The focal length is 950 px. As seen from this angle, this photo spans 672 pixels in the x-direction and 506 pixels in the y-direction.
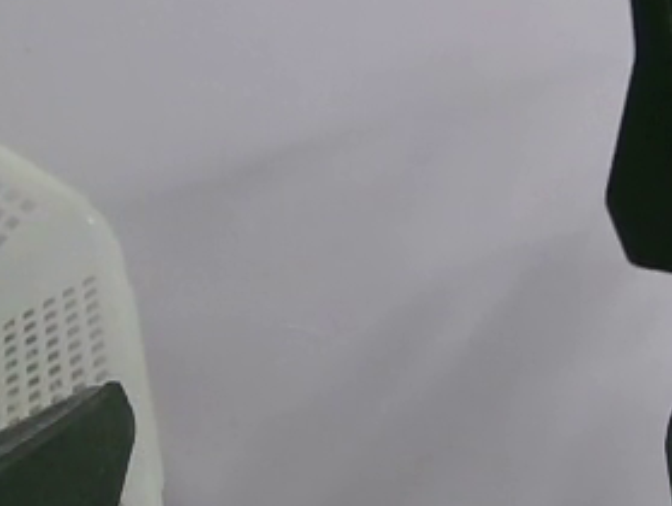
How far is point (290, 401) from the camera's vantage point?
0.639 metres

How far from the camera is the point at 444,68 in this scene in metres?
0.572

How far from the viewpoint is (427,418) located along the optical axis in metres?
0.613

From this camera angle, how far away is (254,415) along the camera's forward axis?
2.127 ft

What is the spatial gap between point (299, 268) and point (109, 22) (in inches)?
7.81

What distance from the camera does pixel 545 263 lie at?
1.883 ft

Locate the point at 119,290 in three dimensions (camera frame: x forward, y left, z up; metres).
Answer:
(0.552, 0.122, -0.022)

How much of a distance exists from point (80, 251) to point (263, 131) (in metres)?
0.135

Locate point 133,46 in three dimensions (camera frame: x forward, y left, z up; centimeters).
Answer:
(62.6, 12.8, 13.1)

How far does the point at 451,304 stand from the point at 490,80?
14.1cm

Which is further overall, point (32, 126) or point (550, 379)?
point (32, 126)

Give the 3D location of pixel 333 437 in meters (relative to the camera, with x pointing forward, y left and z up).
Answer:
(0.635, 0.001, -0.125)

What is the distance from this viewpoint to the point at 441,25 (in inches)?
22.35

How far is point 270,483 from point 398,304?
16.0cm

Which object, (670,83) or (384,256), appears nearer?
(670,83)

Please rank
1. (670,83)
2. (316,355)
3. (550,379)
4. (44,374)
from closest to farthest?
1. (670,83)
2. (44,374)
3. (550,379)
4. (316,355)

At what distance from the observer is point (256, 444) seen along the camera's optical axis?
652mm

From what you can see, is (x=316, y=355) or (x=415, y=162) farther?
(x=316, y=355)

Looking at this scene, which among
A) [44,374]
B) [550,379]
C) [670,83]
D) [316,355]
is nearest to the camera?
[670,83]

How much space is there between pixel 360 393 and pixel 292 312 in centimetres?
7.0

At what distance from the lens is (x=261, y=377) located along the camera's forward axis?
64.2 cm

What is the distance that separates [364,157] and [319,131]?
0.033 meters

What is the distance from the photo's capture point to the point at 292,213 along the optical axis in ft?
2.019
